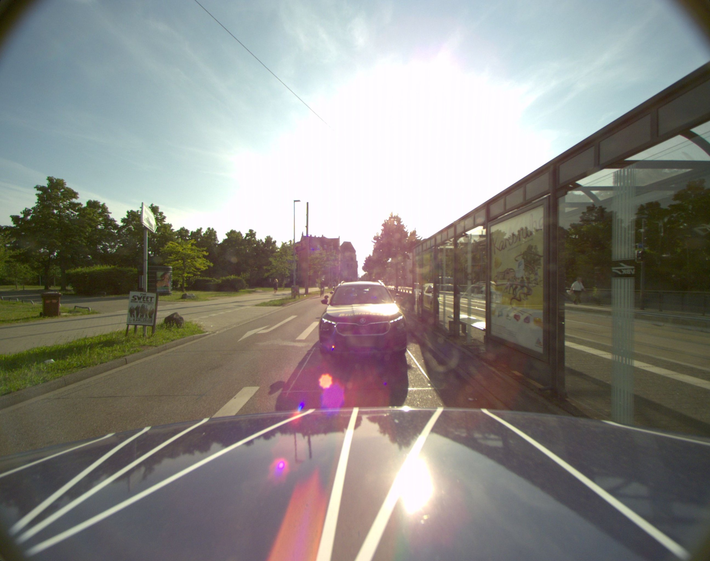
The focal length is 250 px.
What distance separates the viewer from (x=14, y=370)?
4.39m

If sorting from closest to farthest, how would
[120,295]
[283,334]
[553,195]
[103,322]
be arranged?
[553,195] < [283,334] < [103,322] < [120,295]

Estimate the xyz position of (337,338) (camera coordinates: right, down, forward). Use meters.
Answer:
(-0.33, 0.98, 4.40)

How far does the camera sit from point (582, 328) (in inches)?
359

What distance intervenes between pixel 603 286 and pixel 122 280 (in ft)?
144

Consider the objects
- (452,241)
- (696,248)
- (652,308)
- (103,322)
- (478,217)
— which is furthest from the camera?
(696,248)

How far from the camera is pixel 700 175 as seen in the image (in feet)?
8.40

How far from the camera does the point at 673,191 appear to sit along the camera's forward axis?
9.76 feet

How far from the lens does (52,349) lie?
5.86m

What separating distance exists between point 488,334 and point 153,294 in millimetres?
25836

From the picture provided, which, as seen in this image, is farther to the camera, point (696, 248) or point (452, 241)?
point (696, 248)

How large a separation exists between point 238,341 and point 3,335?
21.3 feet

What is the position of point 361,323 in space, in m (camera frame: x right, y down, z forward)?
(0.09, 0.74, 4.58)

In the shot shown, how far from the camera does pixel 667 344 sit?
698 centimetres

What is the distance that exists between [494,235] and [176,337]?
838cm

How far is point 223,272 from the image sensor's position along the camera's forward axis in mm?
48982

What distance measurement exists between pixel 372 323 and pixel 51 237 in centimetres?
4284

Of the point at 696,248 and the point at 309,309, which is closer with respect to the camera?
the point at 309,309

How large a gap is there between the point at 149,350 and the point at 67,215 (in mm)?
43913

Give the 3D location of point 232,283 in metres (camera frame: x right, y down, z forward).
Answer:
(-17.10, 0.08, 34.27)

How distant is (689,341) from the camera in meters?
7.23

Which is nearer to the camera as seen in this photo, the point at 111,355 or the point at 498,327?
the point at 498,327

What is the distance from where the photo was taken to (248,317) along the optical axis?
460 inches
